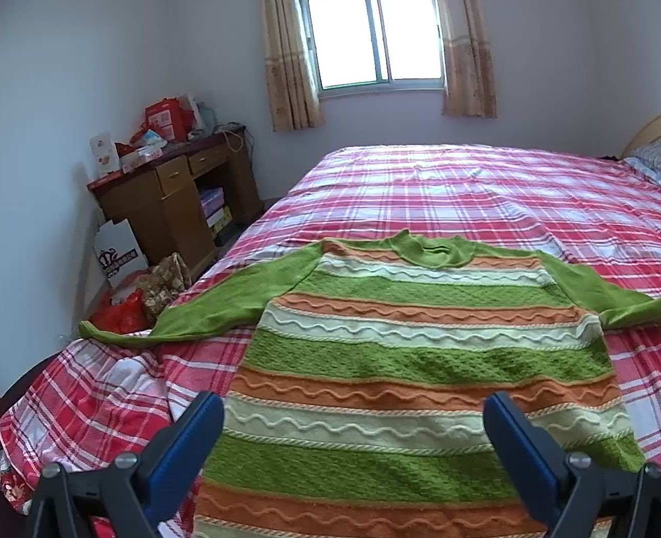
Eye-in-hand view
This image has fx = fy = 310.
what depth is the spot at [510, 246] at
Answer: about 472 millimeters
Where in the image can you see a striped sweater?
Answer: [421, 365]
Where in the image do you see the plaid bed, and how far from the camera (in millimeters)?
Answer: [461, 187], 749 millimeters
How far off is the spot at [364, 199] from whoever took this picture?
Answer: about 721 millimeters
